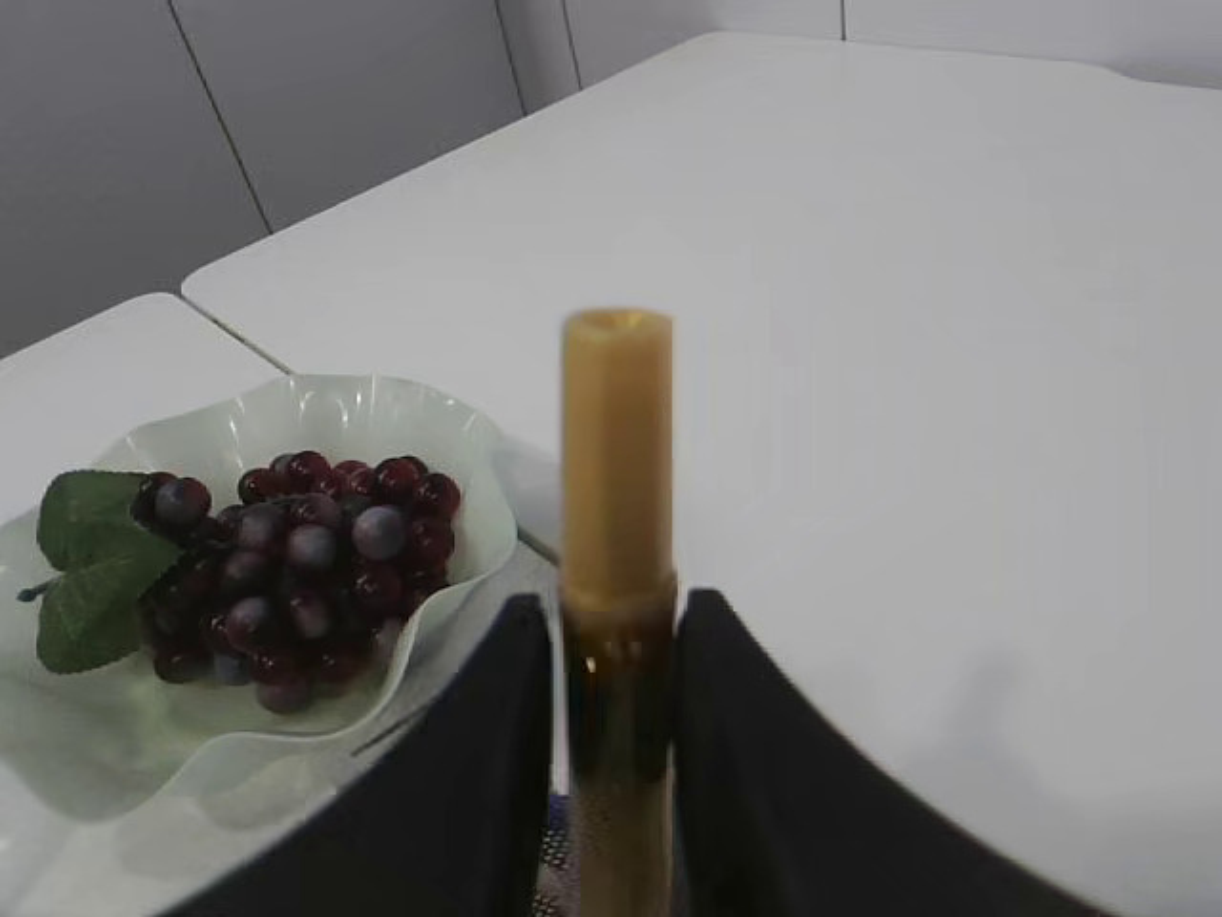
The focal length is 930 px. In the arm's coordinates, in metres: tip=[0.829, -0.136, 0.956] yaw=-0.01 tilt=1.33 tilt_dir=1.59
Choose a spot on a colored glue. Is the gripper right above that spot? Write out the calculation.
Colored glue: pixel (615, 572)
Where the gripper would land: (606, 620)
Error right in the picture ≈ 0.004 m
Error up in the picture ≈ -0.010 m (as if seen from straight overhead; perspective puts the point's pixel above the landing spot)
Picture right, in the arm's axes = (cos(yaw), sin(yaw)) = (cos(-0.01), sin(-0.01)) = (1.000, -0.010)
Picture up, in the arm's axes = (-sin(yaw), cos(yaw)) = (0.010, 1.000)
Move = error right * picture right + error up * picture up = 0.004 * (1.000, -0.010) + (-0.010) * (0.010, 1.000) = (0.004, -0.010) m
Goal = tip + move = (0.829, -0.136) + (0.004, -0.010) = (0.833, -0.146) m
Length of the move = sqrt(0.004^2 + (-0.010)^2) = 0.011 m
Lined up (within 0.02 m)? 0.011 < 0.02, so yes
